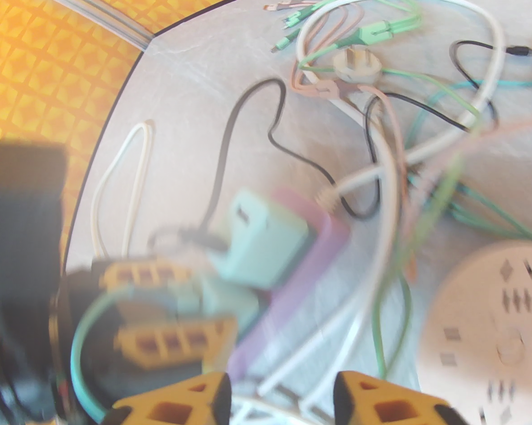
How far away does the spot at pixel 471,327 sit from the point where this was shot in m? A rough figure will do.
~0.11 metres

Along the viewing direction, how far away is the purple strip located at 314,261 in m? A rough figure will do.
~0.17 metres

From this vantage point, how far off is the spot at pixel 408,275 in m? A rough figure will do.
~0.16 metres

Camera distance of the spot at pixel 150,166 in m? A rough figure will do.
~0.35 metres

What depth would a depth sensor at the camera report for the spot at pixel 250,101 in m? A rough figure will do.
~0.27 metres

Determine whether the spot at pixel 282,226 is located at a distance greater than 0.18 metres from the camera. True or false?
false

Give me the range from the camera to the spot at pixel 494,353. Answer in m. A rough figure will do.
~0.10 metres

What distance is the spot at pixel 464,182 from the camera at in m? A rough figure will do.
~0.15 metres

